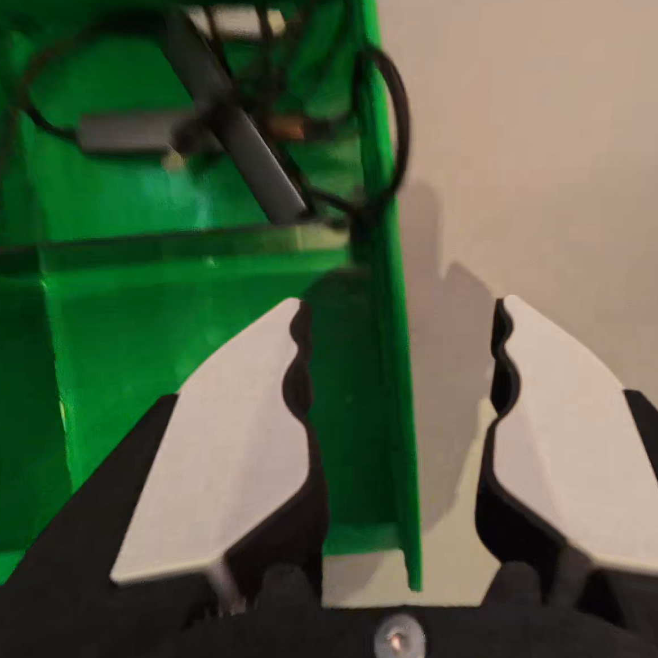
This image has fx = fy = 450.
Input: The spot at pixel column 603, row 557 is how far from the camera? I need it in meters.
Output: 0.057 meters
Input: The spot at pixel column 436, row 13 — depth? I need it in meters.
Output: 0.240 meters
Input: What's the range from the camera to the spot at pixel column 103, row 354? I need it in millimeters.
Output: 280 millimeters
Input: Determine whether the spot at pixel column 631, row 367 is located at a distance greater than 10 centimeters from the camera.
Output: Yes
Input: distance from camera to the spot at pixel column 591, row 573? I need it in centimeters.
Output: 5.6 centimeters
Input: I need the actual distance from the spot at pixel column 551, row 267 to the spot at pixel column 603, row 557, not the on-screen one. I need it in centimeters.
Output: 20.9 centimeters
